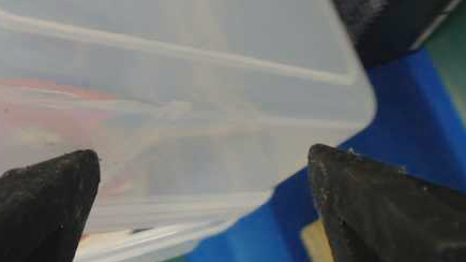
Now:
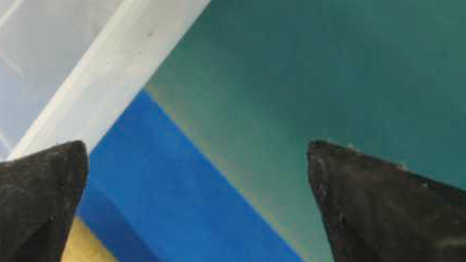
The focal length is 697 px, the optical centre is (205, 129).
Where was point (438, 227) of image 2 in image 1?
on the gripper
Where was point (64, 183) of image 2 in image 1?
on the gripper
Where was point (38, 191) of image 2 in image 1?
on the gripper
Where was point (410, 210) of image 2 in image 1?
on the gripper
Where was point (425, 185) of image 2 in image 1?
on the gripper
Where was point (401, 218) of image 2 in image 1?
on the gripper
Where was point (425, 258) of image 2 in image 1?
on the gripper
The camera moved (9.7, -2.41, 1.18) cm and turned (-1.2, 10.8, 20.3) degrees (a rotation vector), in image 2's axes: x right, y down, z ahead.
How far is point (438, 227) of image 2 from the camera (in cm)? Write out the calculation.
Same point in image 1: it moves with the camera, so can't triangulate
Depth ≈ 9.5 cm
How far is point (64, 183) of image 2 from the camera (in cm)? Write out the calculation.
Same point in image 1: it moves with the camera, so can't triangulate
Depth ≈ 13.9 cm
